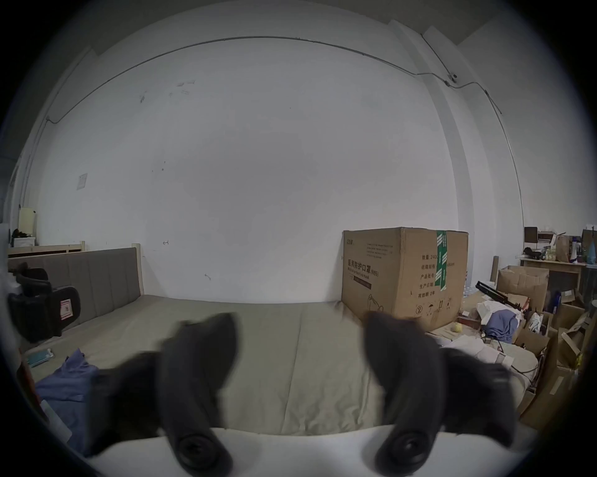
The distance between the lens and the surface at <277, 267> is 114.3 cm.
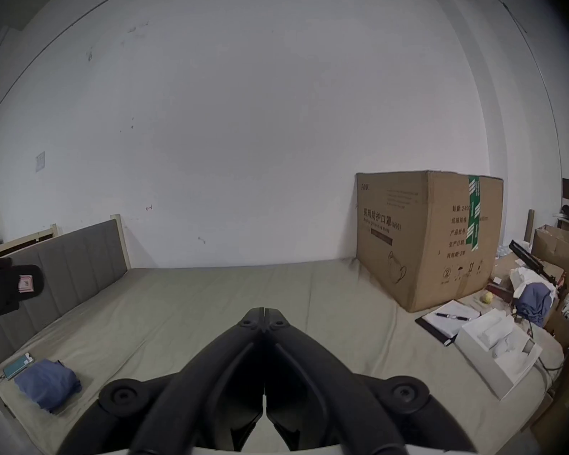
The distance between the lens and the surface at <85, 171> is 94.7 cm.
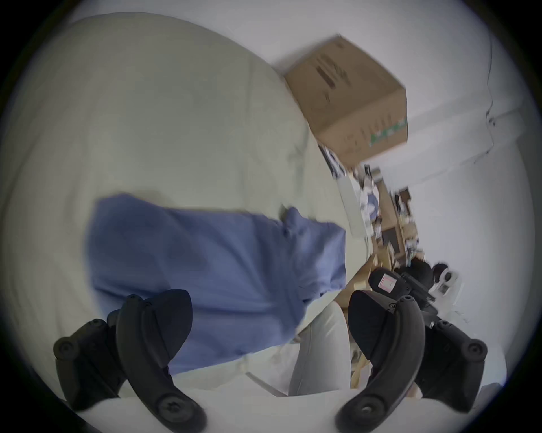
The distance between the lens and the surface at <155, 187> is 14.6 cm.
